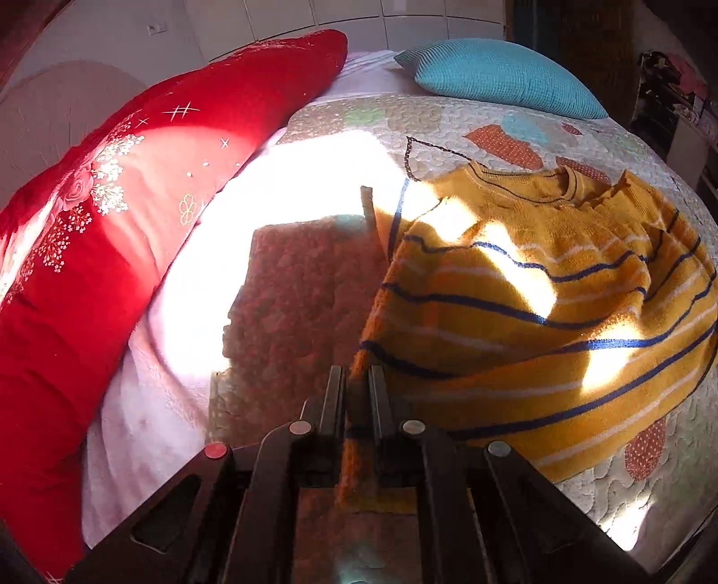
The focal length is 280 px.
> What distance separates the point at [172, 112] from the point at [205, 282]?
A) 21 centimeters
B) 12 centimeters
A) 21 centimeters
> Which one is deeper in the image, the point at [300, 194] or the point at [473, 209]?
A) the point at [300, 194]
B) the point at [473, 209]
A) the point at [300, 194]
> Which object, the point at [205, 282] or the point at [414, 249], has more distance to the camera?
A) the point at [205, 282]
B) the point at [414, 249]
A) the point at [205, 282]
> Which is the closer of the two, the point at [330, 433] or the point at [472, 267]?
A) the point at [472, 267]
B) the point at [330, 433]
B) the point at [330, 433]
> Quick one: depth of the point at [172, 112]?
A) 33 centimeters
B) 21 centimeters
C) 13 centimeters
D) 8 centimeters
B) 21 centimeters
